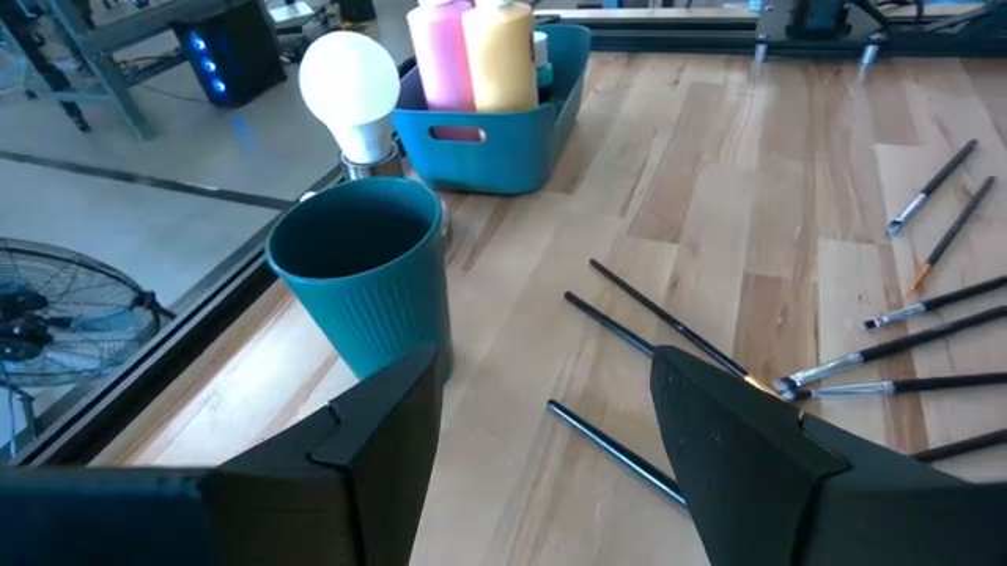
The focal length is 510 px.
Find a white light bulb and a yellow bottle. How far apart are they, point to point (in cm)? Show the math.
White light bulb: pixel (348, 65), depth: about 29.2 cm
Yellow bottle: pixel (497, 24), depth: about 34.5 cm
Difference across the image: about 9.9 cm
Depth difference = 34.5 - 29.2 = 5.3 cm
Straight-line distance = sqrt(difference across the image^2 + depth difference^2) = sqrt(9.9^2 + 5.3^2) = 11.2 cm
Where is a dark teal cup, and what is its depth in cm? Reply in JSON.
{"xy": [354, 246], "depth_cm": 27.7}
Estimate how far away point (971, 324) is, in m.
0.276
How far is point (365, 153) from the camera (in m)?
0.323
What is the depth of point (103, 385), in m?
0.303
